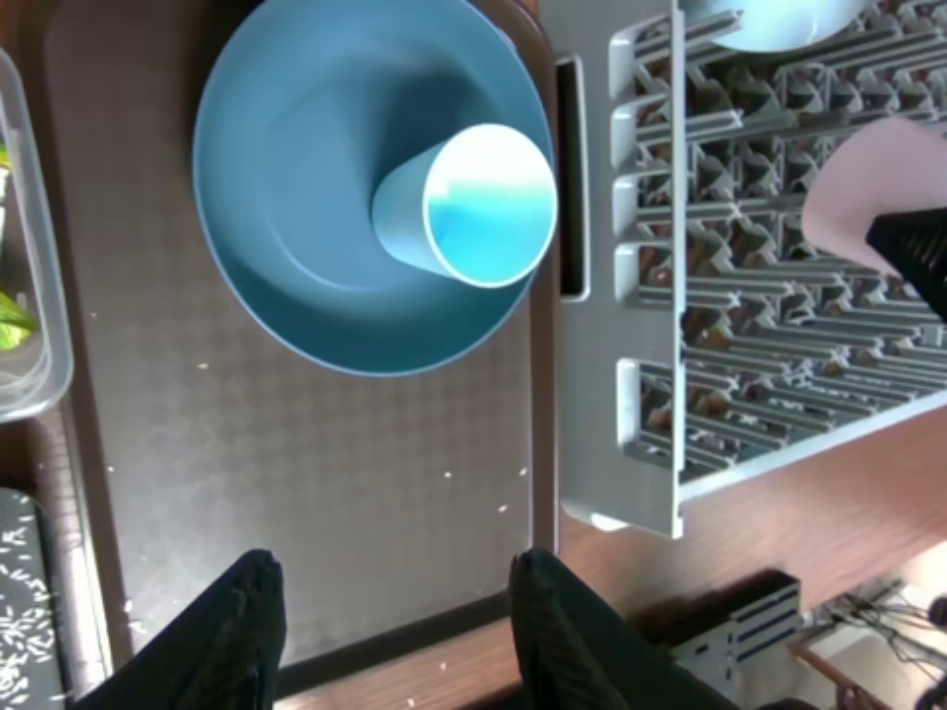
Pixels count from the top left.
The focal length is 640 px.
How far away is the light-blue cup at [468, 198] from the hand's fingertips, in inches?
11.1 inches.
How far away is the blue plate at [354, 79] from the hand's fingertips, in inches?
12.6 inches.
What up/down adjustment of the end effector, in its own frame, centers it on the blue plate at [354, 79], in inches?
2.1 inches up.
